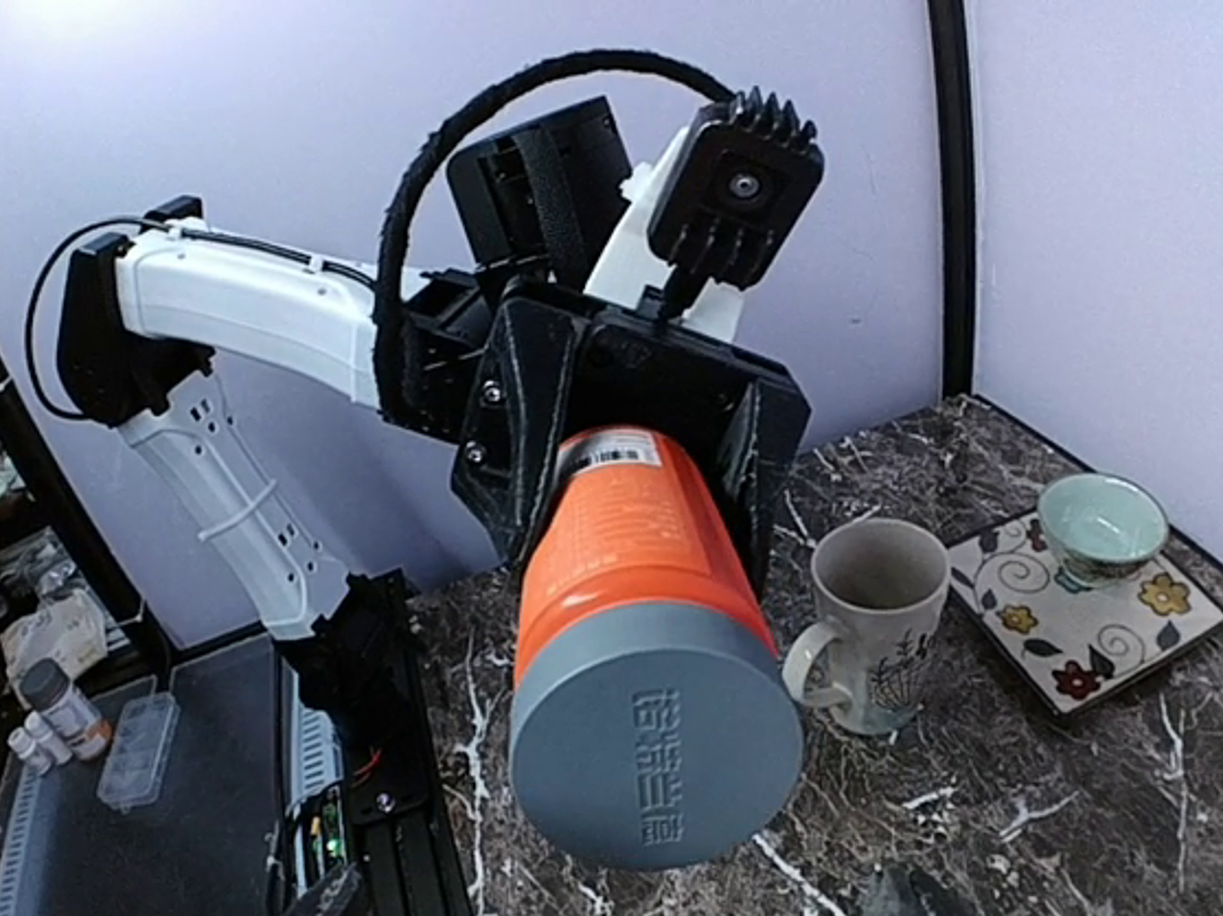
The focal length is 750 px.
**If the grey cap near (654, 717) were put where the bottle near (44, 684) is and the bottle near (44, 684) where the grey cap near (654, 717) is, would the bottle near (44, 684) be moving toward the camera?**
yes

**If a lamp at the camera lit two equally pale objects, which would get more light, the grey cap near (654, 717) or the floral tile near (1083, 640)?**
the grey cap

**To list the bottle near (44, 684) ahead of the floral tile near (1083, 640) when naming things across the image from one edge to the other, which edge, left or right, do you begin at?**
left

**Tallying items from right to left across the image, does the grey cap near (654, 717) get tallied before the bottle near (44, 684)?**
yes

